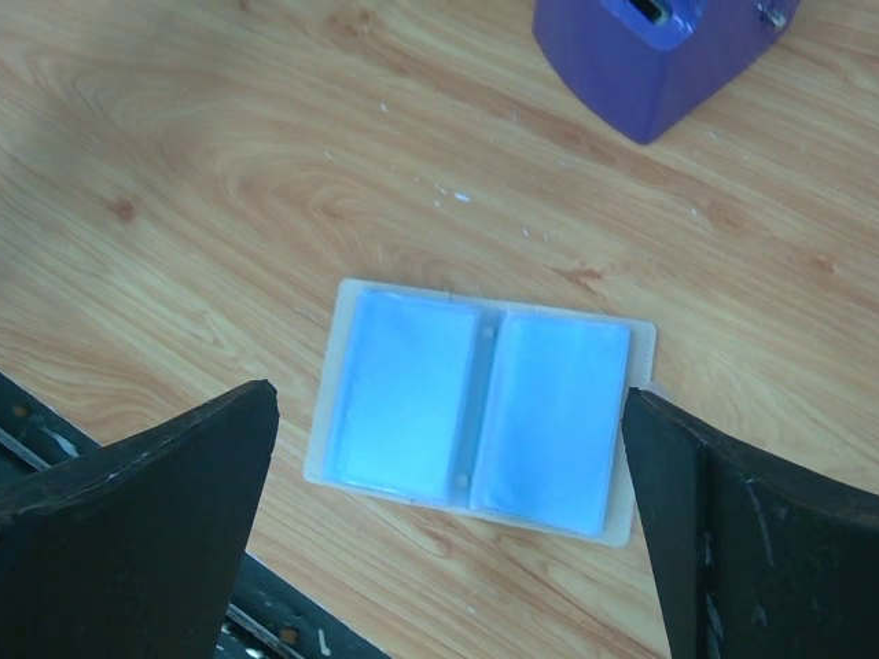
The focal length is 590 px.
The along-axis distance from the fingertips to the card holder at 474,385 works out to 76 millimetres.
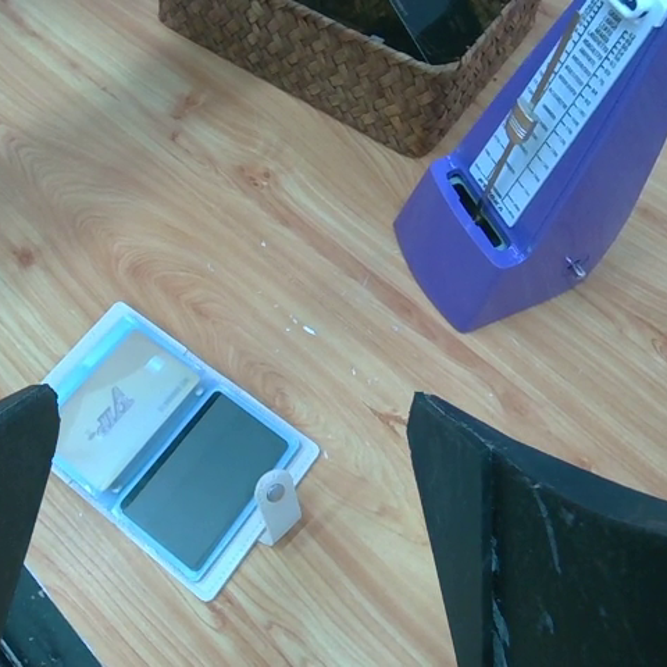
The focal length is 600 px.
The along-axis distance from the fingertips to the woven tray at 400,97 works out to 290 millimetres.
